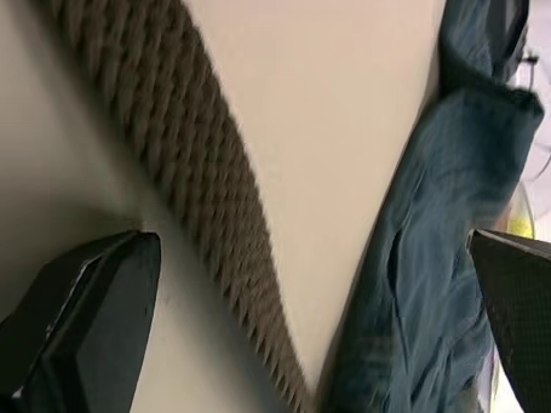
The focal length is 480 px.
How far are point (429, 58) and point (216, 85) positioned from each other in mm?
223

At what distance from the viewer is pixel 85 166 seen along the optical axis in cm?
8.3

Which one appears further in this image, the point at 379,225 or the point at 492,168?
the point at 492,168

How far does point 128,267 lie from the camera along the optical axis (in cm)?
7.7

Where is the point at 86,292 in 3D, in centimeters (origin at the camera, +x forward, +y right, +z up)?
(6.7, -2.7, -1.2)

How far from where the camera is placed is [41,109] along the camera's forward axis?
0.076 m

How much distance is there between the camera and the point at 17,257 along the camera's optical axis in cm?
7.8

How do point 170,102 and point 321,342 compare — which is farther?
point 321,342

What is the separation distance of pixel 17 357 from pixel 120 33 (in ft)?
0.161

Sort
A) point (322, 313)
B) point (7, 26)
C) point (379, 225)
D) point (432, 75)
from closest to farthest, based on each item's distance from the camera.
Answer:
point (7, 26), point (322, 313), point (379, 225), point (432, 75)

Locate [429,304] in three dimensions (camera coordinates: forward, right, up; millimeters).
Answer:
(263, 86, -55)

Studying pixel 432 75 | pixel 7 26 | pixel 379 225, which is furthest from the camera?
pixel 432 75

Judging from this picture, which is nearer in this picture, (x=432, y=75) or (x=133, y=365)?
(x=133, y=365)

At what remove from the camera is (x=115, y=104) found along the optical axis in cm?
8.0

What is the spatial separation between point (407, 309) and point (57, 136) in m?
0.190

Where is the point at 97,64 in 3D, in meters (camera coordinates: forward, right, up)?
(0.076, -0.028, 0.022)

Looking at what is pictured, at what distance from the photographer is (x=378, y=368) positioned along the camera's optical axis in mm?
193

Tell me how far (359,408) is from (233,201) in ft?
0.409

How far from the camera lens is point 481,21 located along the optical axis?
1.057 ft

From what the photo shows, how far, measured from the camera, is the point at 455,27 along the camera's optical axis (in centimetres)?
29.6

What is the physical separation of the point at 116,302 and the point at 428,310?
0.223 m

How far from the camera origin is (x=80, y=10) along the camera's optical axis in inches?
2.83

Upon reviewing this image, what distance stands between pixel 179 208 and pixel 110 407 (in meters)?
0.037
